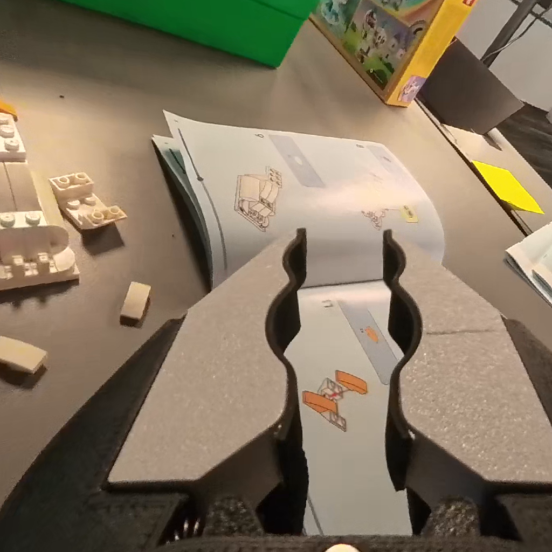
- direct distance the spot at x=477, y=363–the booklet at pixel x=310, y=191: 7.6 in
- the white build at pixel x=7, y=219 or the spot at x=477, y=363 in front: the spot at x=477, y=363
- the booklet at pixel x=310, y=191 or the spot at x=384, y=18 farther away: the spot at x=384, y=18
- the spot at x=27, y=125 distance from lens: 9.6 in
- distance from camera to the spot at x=417, y=150: 16.9 in
- the spot at x=311, y=447 camera distance: 7.1 in
- the spot at x=117, y=88 z distance from camera: 11.6 in
- the spot at x=182, y=387 camera depth: 3.3 in
